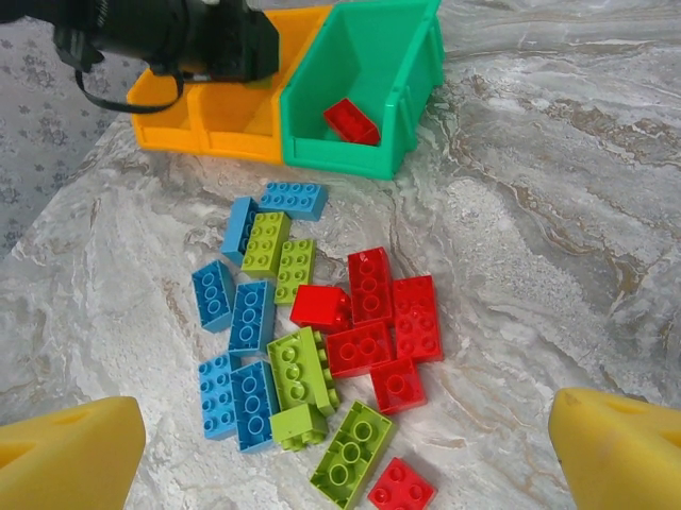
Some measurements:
[request] Where does the lime brick at (296, 265) sit laterally compared with the fingertips?
A) 4 centimeters right
B) 4 centimeters left
[reply] B
[request] The distance from the gripper fingertips to the lime green lego at (268, 234) is what?
A) 32 centimeters
B) 19 centimeters
[reply] A
[request] To get my fingers lined up with the red two-by-four brick at (417, 324), which way and how far do I move sideways?
A) 6 centimeters left
B) 6 centimeters right
[reply] B
